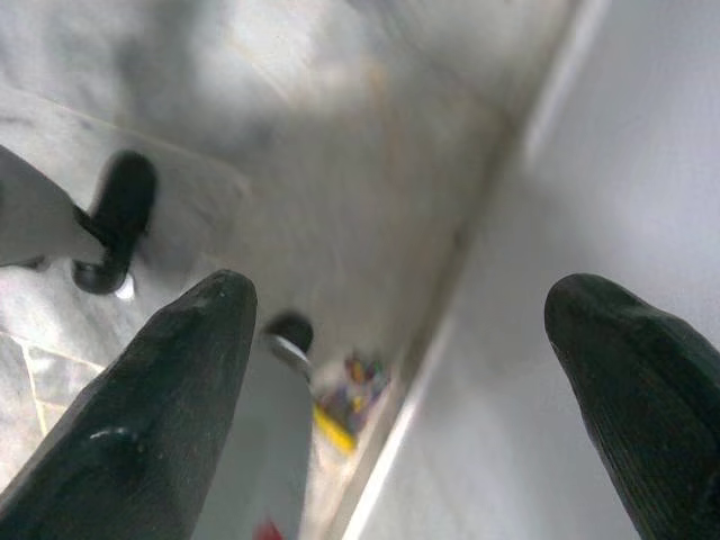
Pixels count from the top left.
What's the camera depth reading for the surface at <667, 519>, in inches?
2.6 inches
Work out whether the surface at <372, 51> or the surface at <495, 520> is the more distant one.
the surface at <372, 51>
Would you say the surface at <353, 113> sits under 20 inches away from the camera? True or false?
false
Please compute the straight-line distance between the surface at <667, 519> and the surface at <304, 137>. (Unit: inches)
23.3 inches
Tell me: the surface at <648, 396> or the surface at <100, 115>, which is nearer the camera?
the surface at <648, 396>
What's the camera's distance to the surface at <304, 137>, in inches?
24.0 inches
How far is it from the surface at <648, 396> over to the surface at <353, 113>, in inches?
23.1 inches
